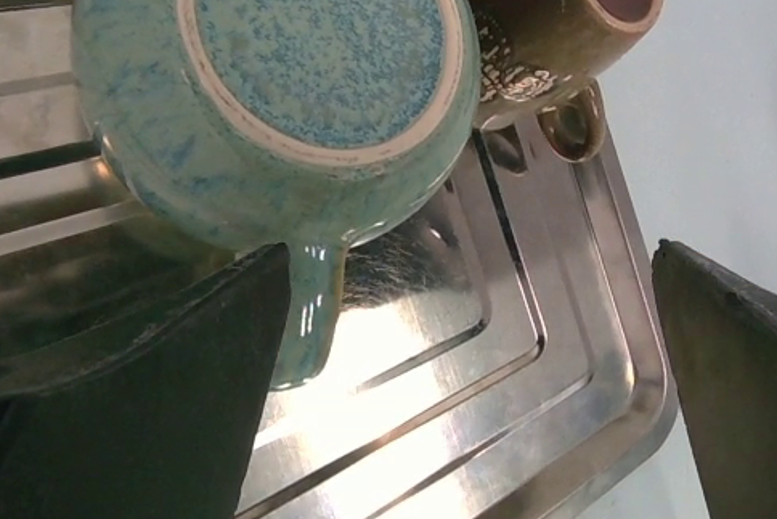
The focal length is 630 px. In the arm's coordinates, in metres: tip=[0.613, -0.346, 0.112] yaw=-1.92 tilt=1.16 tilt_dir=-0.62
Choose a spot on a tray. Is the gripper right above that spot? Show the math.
Tray: pixel (495, 386)
Where the gripper would land: (338, 280)
Error right in the image ≈ 0.068 m
Error up in the image ≈ -0.040 m
Image right, in the arm's axes = (cos(yaw), sin(yaw)) = (cos(-1.92), sin(-1.92)) = (-0.342, -0.940)
Image up, in the arm's axes = (-sin(yaw), cos(yaw)) = (0.940, -0.342)
Move = error right × image right + error up × image up = 0.068 × (-0.342, -0.940) + (-0.040) × (0.940, -0.342) = (-0.061, -0.050) m
Target = tip + move = (0.613, -0.346) + (-0.061, -0.050) = (0.552, -0.396) m
Length of the move = √((-0.061)² + (-0.050)²) = 0.079 m
Lined up (within 0.02 m)? 0.079 ≥ 0.02, so no
